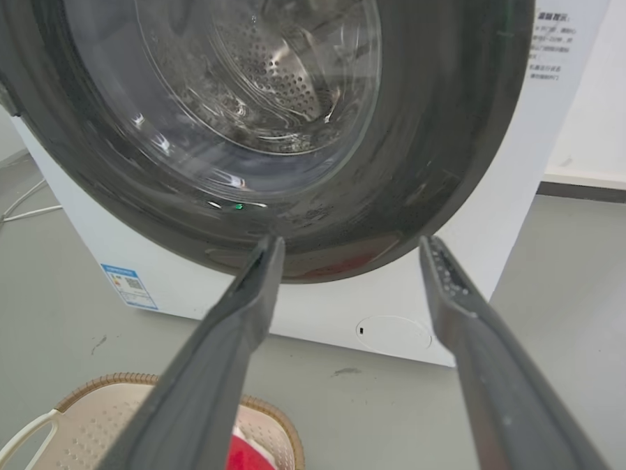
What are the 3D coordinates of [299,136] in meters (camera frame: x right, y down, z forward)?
(-0.016, -0.115, 0.403)

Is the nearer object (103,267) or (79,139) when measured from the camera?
(79,139)

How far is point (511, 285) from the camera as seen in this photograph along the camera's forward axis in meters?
0.703

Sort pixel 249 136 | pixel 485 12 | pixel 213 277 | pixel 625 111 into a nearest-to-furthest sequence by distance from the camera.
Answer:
pixel 485 12, pixel 249 136, pixel 213 277, pixel 625 111

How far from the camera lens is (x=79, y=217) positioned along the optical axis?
1.783 feet

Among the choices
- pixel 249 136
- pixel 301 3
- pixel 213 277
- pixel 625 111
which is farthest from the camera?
pixel 625 111

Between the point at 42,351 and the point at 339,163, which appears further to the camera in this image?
the point at 42,351

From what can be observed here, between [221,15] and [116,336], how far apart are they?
0.604 metres

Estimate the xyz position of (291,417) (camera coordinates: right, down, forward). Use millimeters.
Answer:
(-34, 282, 541)

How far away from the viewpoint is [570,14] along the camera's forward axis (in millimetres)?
216

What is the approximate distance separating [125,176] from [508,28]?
408 mm

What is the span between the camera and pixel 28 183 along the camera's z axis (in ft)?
3.852

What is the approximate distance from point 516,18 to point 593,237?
2.755ft

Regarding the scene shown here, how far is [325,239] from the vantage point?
0.373 m

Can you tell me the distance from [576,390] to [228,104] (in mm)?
683

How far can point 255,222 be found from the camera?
1.318ft

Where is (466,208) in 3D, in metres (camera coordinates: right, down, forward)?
(0.158, -0.027, 0.342)

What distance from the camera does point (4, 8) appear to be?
0.322 meters

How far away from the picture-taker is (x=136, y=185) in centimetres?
42.2

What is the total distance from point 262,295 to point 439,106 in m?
0.216

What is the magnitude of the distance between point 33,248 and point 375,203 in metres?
0.971

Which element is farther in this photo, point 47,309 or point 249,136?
point 47,309

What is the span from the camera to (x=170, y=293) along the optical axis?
0.623m
